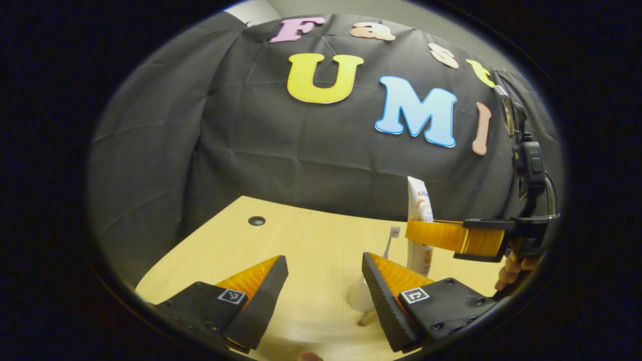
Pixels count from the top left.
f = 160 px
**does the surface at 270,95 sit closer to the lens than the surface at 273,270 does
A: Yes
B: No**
B

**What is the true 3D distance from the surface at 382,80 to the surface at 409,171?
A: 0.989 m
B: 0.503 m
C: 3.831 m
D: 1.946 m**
B

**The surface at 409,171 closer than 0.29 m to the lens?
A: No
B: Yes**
A

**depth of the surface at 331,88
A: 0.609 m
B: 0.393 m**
A

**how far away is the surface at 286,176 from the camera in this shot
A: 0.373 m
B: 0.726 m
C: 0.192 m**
B

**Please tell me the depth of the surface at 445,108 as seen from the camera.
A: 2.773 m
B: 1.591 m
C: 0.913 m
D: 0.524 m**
D

